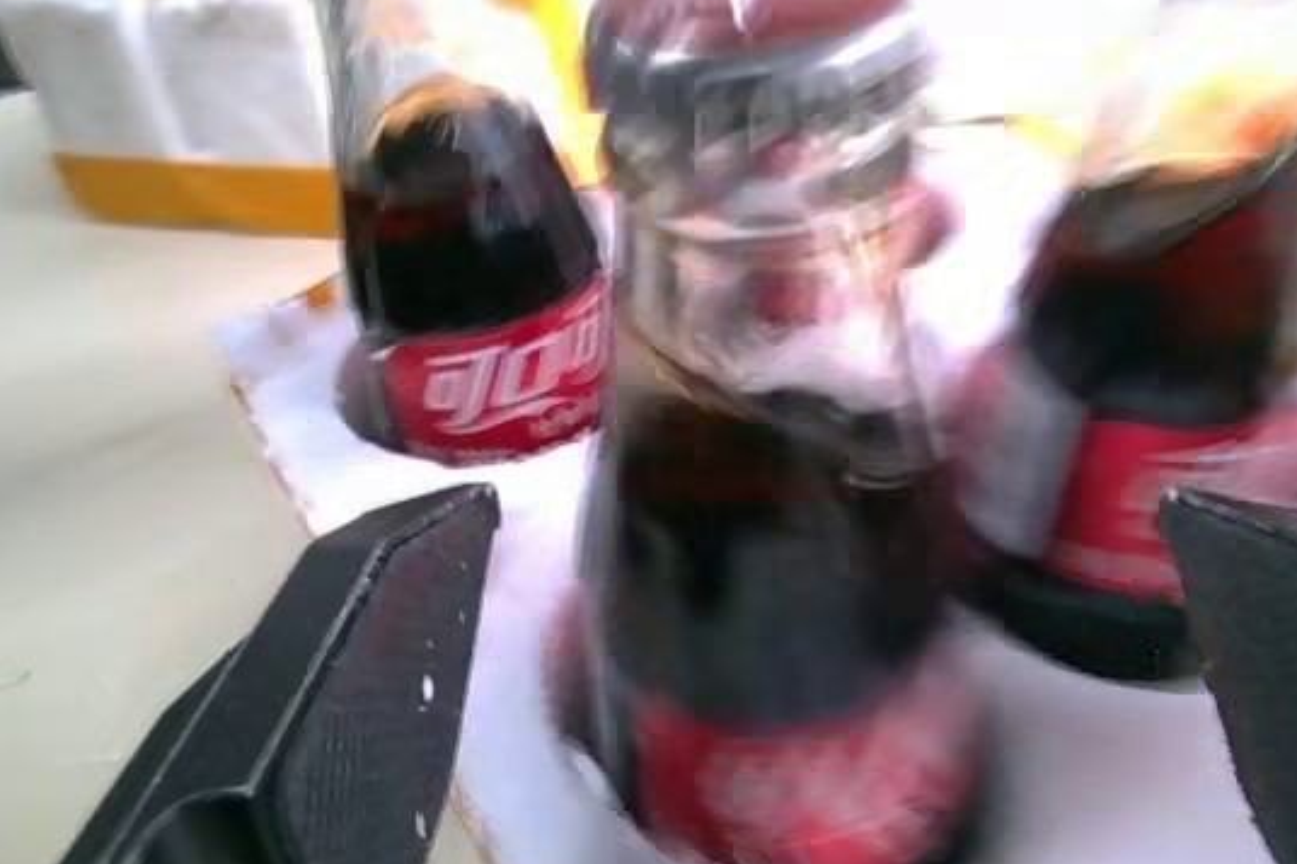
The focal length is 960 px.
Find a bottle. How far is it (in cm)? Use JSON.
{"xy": [787, 727], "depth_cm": 10.5}
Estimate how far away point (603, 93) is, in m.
0.087
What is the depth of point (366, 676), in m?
0.066
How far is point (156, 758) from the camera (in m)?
0.056
